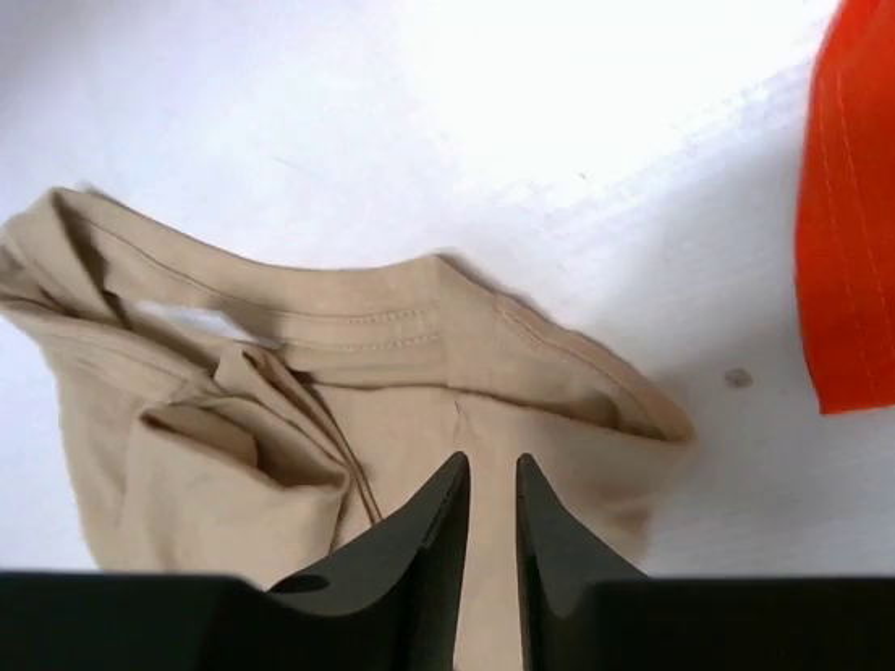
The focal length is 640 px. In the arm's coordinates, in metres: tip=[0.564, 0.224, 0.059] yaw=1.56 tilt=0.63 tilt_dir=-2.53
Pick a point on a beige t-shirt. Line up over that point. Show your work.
Beige t-shirt: pixel (256, 408)
Spot straight below the gripper: (549, 410)
Gap right in the image ≈ -0.105 m
Gap up in the image ≈ -0.014 m
Image right, in the arm's axes = (cos(yaw), sin(yaw)) = (cos(1.56), sin(1.56)) = (0.011, 1.000)
Image up, in the arm's axes = (-sin(yaw), cos(yaw)) = (-1.000, 0.011)
Move = gap right * image right + gap up * image up = -0.105 * (0.011, 1.000) + (-0.014) * (-1.000, 0.011) = (0.013, -0.105) m
Goal = tip + move = (0.564, 0.224) + (0.013, -0.105) = (0.577, 0.119) m
Distance to move = sqrt(0.013^2 + (-0.105)^2) = 0.106 m
Lined up before moving (within 0.02 m)? 0.106 >= 0.02, so no
